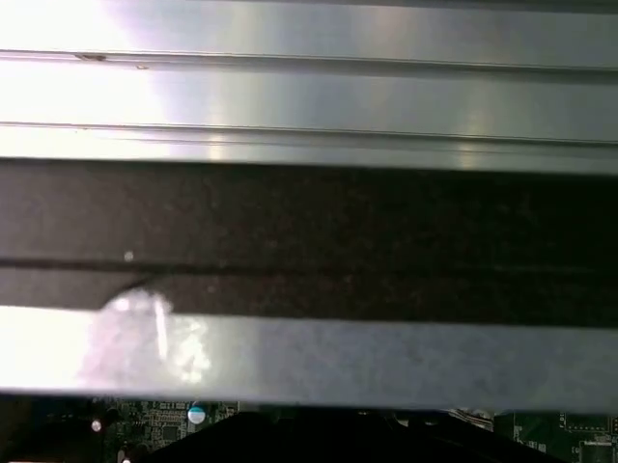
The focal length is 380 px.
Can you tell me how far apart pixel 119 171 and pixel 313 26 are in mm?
206

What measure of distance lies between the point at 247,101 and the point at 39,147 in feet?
0.396

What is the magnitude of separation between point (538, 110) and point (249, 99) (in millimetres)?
157

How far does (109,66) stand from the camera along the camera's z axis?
20.8cm

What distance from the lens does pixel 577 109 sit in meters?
0.204

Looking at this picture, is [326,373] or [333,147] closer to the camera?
[326,373]

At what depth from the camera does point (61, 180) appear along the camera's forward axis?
1.19 inches

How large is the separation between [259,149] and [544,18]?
0.170m

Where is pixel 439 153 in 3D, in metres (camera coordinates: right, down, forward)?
(0.072, -0.046, 0.210)

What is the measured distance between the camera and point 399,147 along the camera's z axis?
0.211 meters

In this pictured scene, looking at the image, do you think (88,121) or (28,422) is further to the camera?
(88,121)

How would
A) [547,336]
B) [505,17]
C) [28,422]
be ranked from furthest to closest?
[505,17], [28,422], [547,336]

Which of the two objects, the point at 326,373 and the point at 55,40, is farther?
the point at 55,40

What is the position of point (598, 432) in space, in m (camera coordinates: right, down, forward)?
(0.134, 0.091, 0.175)

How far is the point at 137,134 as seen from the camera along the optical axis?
0.694 feet

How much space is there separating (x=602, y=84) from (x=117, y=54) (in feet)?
0.868

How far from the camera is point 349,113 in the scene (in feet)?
0.680

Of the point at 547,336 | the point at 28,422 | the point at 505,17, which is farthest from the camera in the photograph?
the point at 505,17

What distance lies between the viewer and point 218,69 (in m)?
0.207

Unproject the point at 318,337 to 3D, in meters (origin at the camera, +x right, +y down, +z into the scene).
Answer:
(0.001, 0.008, 0.030)

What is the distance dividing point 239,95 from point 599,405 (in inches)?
8.20

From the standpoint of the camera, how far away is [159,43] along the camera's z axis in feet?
0.678

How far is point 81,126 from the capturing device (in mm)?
212
